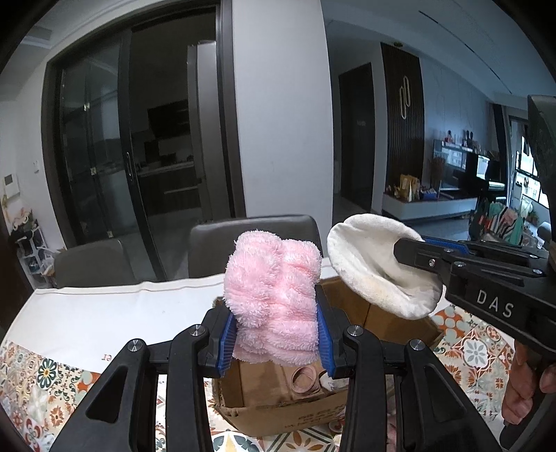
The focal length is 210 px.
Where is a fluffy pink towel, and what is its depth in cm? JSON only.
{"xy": [271, 276], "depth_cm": 8.9}
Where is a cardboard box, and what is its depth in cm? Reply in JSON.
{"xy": [253, 397], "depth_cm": 24.3}
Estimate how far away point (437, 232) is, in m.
2.016
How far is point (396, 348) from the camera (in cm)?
6.2
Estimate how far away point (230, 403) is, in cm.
15.2
